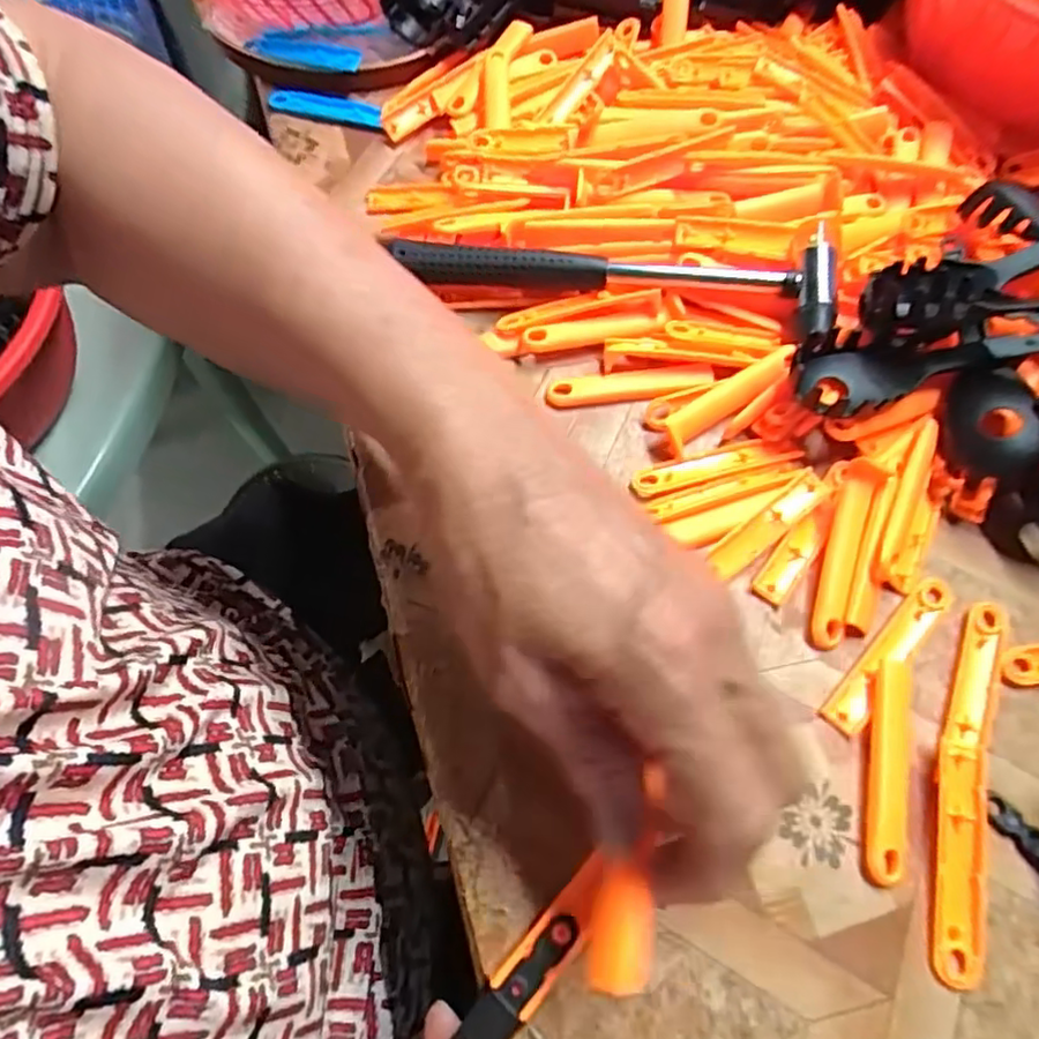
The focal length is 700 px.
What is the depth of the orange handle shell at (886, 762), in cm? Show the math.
Opposite edges: (890, 661), (883, 887)
Real span ≈ 8.1 cm
Span in pixels = √((890 - 883)² + (887 - 661)²) = 226 px
Distance from the camera = focal length · real span / span in pixels = 700 · 8.1 / 226 = 25.1 cm
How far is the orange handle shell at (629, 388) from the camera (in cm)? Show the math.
Opposite edges: (544, 396), (713, 378)
Real span ≈ 7.8 cm
Span in pixels = √((713 - 544)² + (396 - 378)²) = 170 px
Distance from the camera = focal length · real span / span in pixels = 700 · 7.8 / 170 = 32.1 cm
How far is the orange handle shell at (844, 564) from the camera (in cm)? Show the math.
Opposite edges: (872, 460), (817, 649)
Real span ≈ 7.9 cm
Span in pixels = √((872 - 817)² + (649 - 460)²) = 197 px
Distance from the camera = focal length · real span / span in pixels = 700 · 7.9 / 197 = 28.1 cm
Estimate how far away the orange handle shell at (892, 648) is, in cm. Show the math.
Opposite edges: (940, 580), (835, 729)
Real span ≈ 7.0 cm
Span in pixels = √((940 - 835)² + (729 - 580)²) = 182 px
Distance from the camera = focal length · real span / span in pixels = 700 · 7.0 / 182 = 26.9 cm
